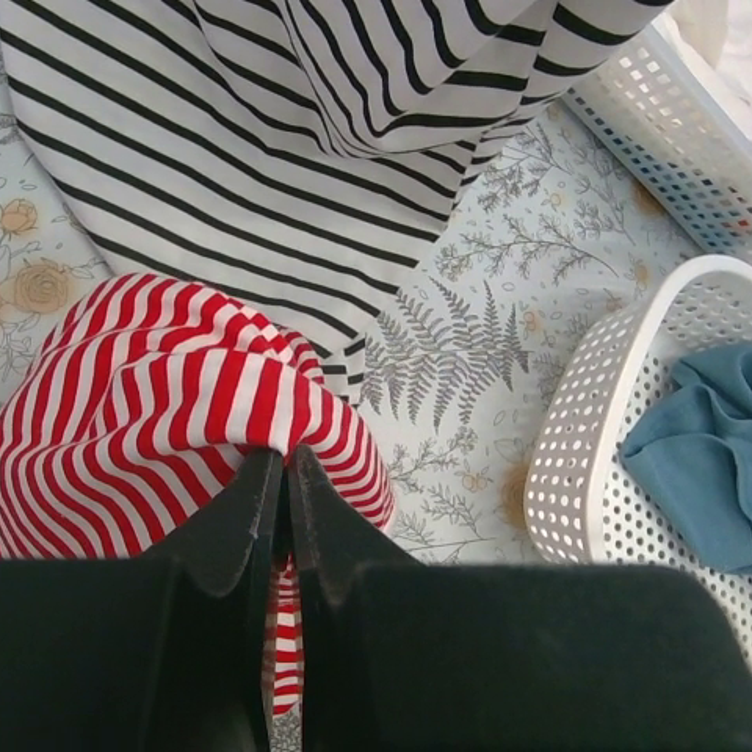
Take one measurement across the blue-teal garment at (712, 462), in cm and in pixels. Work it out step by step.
True size ≈ 15.6 cm
Edges: (712, 350), (712, 566)
Size in the image = 566 - 350 = 216 px
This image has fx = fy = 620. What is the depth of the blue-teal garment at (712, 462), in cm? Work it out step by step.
Depth = focal length × true size / size in the image = 620 × 15.6 / 216 = 44.8 cm
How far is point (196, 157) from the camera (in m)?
0.340
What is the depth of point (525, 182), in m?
0.439
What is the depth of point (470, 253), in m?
0.419
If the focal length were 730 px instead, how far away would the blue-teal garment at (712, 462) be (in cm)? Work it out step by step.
Depth = focal length × true size / size in the image = 730 × 15.6 / 216 = 52.7 cm
